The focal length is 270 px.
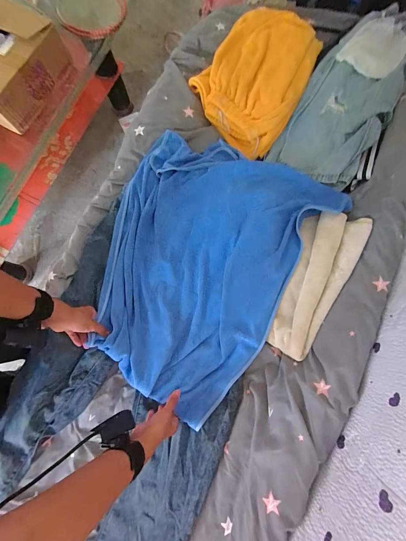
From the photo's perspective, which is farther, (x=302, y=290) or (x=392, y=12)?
(x=392, y=12)

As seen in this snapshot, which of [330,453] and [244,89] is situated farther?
[244,89]

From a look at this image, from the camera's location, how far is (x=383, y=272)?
0.551m

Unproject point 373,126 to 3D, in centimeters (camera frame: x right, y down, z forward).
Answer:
(38.8, -32.7, 61.6)

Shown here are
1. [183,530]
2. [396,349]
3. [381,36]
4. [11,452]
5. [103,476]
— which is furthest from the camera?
[381,36]

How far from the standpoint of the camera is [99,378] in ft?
2.035

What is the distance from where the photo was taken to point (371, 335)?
0.517 m

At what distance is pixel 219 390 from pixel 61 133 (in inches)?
42.36

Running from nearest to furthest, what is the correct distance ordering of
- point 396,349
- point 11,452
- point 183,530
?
1. point 396,349
2. point 183,530
3. point 11,452

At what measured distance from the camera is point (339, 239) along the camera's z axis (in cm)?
60.5

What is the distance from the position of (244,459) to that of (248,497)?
0.059m

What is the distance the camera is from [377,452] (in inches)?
15.86

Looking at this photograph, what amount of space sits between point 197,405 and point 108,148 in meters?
1.142

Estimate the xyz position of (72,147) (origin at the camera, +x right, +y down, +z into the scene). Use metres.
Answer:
(-0.518, -0.488, 1.079)

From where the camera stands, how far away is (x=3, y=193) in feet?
3.214

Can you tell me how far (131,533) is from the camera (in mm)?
577

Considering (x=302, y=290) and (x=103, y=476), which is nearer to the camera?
(x=103, y=476)

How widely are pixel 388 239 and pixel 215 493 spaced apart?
629mm

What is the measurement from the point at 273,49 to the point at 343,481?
3.098 ft

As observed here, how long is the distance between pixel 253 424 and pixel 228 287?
29.1 centimetres

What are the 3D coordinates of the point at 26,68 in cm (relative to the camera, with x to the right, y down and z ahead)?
(-47.4, -54.4, 72.9)

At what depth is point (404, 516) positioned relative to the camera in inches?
13.12

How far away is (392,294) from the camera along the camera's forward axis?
53.8 centimetres
